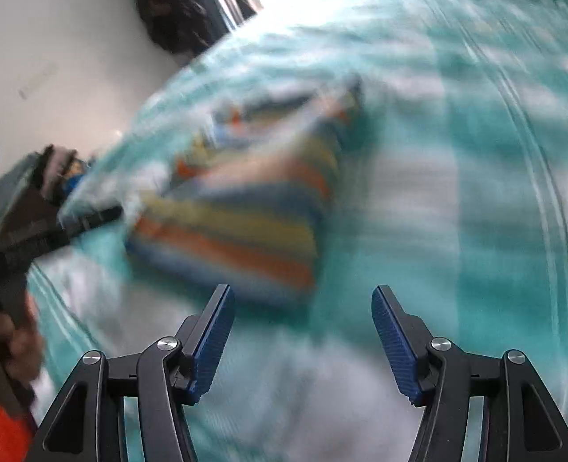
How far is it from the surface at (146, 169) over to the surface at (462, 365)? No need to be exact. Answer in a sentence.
The distance separating the surface at (146, 169) and the surface at (462, 365) is roughly 45 cm.

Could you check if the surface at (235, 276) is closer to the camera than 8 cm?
No

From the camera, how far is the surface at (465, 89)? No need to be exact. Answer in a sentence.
In camera coordinates, the surface at (465, 89) has a depth of 24 cm.

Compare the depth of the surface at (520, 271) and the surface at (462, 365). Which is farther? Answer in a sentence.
Of the surface at (520, 271) and the surface at (462, 365), the one with the larger depth is the surface at (520, 271).

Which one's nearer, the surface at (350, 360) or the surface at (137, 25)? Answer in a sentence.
Between the surface at (350, 360) and the surface at (137, 25), the one that comes first in depth is the surface at (350, 360).

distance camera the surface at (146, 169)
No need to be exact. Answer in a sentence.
The photo places the surface at (146, 169) at a depth of 39 cm.

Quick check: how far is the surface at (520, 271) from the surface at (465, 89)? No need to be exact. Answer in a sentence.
The surface at (520, 271) and the surface at (465, 89) are 24 cm apart.

